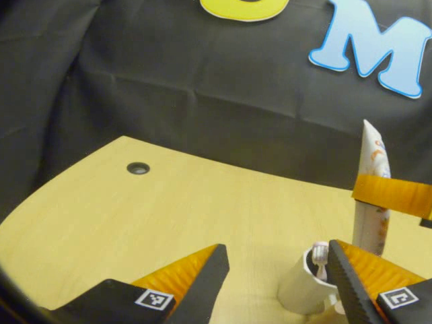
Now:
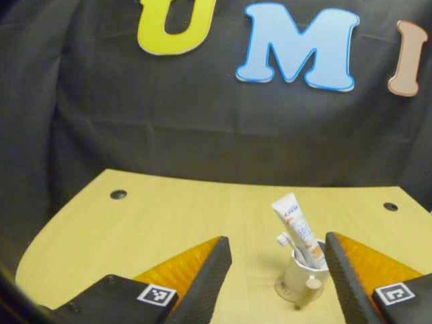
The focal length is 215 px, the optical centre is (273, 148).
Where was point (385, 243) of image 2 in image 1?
hidden
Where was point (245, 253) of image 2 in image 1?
hidden
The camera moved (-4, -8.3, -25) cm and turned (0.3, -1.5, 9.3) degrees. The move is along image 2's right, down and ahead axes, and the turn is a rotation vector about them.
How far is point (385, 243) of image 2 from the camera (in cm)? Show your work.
In image 1: hidden, so can't triangulate
Depth by eye ≈ 48.9 cm
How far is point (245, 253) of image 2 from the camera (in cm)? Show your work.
In image 1: hidden, so can't triangulate
Depth by eye ≈ 44.5 cm
